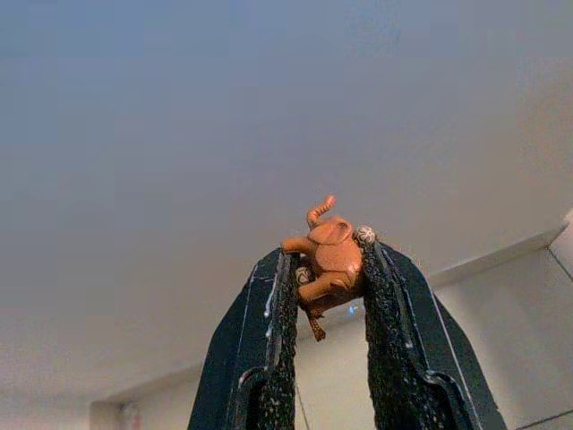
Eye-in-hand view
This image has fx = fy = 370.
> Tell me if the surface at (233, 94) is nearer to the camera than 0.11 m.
no
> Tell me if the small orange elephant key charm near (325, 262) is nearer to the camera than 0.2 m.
yes
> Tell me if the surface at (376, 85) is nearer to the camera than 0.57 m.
yes
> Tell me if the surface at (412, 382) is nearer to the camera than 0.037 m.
no
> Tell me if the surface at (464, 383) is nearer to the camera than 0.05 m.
no
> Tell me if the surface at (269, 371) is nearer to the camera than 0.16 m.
yes
